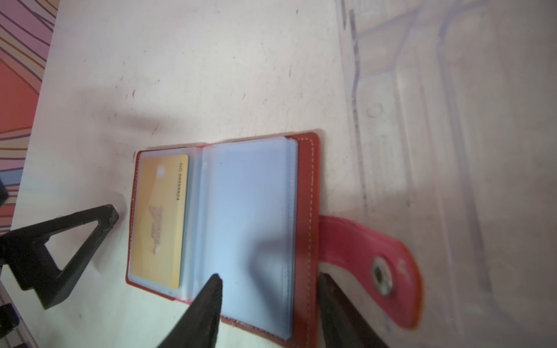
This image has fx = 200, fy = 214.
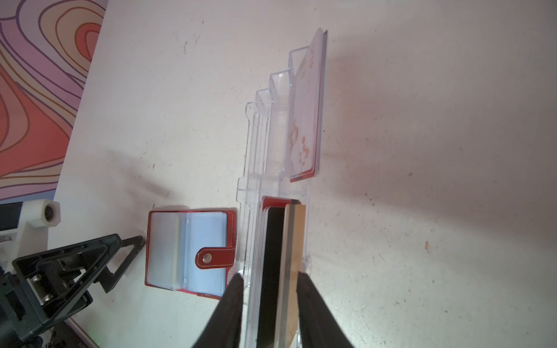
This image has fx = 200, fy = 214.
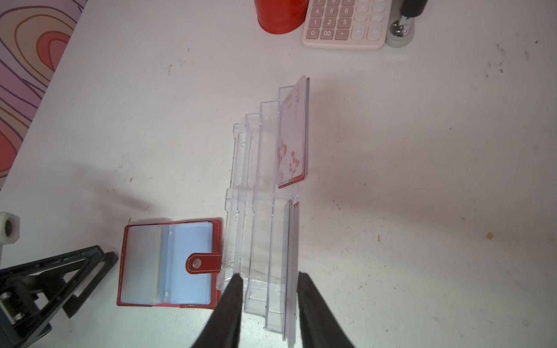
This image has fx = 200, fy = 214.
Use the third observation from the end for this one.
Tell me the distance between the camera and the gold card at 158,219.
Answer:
About 0.148 m
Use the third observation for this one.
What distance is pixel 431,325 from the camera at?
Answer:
About 0.200 m
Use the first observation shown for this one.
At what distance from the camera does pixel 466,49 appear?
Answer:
About 0.082 m
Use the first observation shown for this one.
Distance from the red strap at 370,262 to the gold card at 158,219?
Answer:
About 0.143 m
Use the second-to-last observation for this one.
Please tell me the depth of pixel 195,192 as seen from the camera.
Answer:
About 0.286 m
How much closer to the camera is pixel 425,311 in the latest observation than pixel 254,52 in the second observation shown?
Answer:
0.075 m
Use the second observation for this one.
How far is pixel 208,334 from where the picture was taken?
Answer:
About 0.060 m
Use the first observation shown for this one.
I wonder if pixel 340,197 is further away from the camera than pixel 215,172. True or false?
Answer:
False
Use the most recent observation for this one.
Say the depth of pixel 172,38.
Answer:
About 0.382 m
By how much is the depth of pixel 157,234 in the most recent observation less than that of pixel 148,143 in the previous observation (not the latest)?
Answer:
0.061 m
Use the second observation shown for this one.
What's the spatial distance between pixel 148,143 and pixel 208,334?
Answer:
About 0.352 m
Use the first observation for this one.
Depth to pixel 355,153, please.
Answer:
About 0.098 m
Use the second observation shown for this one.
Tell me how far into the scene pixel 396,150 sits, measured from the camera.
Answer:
About 0.194 m
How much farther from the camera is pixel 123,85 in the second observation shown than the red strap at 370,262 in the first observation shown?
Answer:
0.310 m
